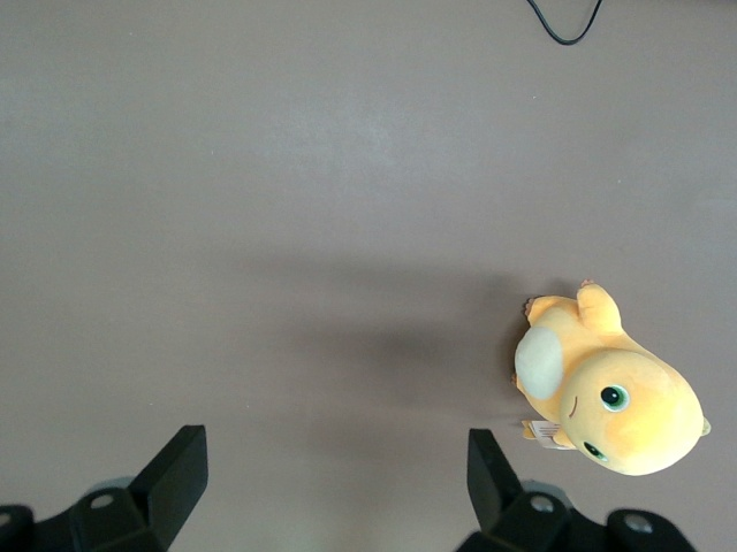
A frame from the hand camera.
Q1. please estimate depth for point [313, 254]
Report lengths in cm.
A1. About 57.3 cm from the camera.

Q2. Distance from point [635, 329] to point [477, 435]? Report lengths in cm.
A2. It comes to 55.0 cm.

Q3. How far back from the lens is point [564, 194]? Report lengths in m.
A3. 0.558 m from the camera.

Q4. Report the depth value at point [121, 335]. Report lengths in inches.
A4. Looks like 23.4 in.

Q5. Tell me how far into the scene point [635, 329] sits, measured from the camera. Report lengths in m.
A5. It's roughly 0.593 m from the lens.

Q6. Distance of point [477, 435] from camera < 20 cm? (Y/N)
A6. Y

